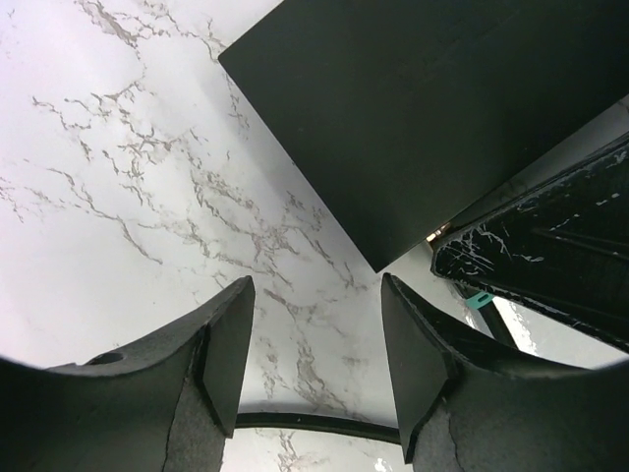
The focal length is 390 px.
Please report the distance between the lens and the spot at (24, 303). In m, please.
Answer: 0.18 m
How much distance separates the camera from the spot at (259, 370) (m)?
Answer: 0.17 m
Figure out the depth difference between the spot at (286, 342) and the closer spot at (175, 449)
In m, please.
Answer: 0.10 m
For the log: distance between the spot at (24, 303) and the spot at (221, 182) (m)?
Answer: 0.12 m
How far is the spot at (298, 329) from me, looking through this camera (m)?
Answer: 0.17 m
